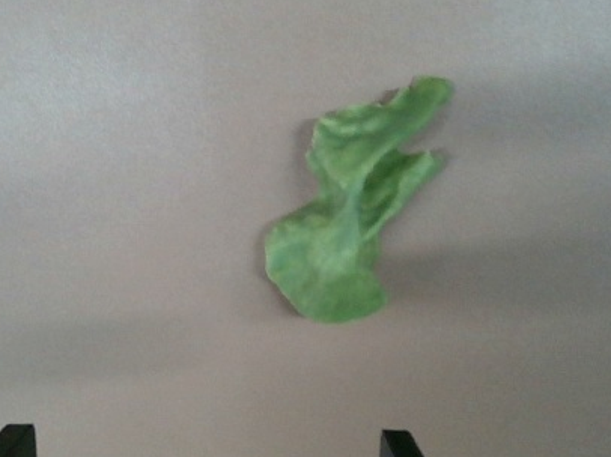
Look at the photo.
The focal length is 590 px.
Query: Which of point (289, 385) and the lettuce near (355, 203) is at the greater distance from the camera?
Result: Of point (289, 385) and the lettuce near (355, 203), the camera is farther from point (289, 385).
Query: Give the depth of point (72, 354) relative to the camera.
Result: The z-distance from the camera to point (72, 354) is 12.7 in.
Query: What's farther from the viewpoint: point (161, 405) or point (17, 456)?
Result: As for point (161, 405) and point (17, 456), the farther away is point (161, 405).
